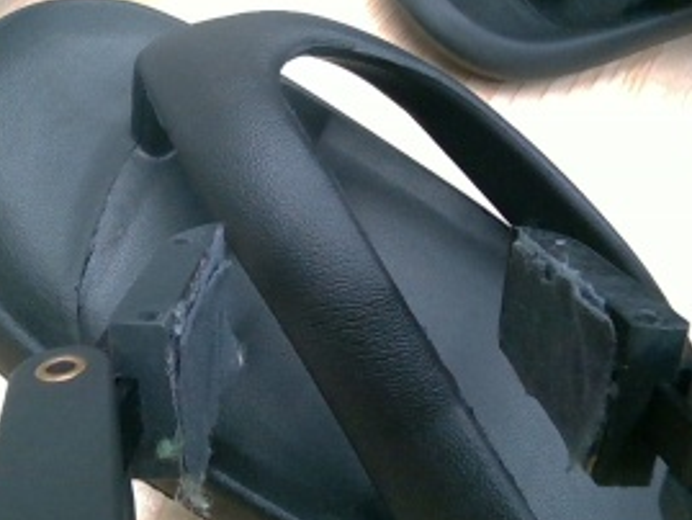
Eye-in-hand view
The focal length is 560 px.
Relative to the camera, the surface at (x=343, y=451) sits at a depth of 12.6 cm.
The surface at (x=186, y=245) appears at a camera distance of 9.4 cm.
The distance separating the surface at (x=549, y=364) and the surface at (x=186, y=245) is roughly 6.3 cm.
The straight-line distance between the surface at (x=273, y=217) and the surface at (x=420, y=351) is 3.7 cm.
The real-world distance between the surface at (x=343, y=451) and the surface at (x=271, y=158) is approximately 6.7 cm.
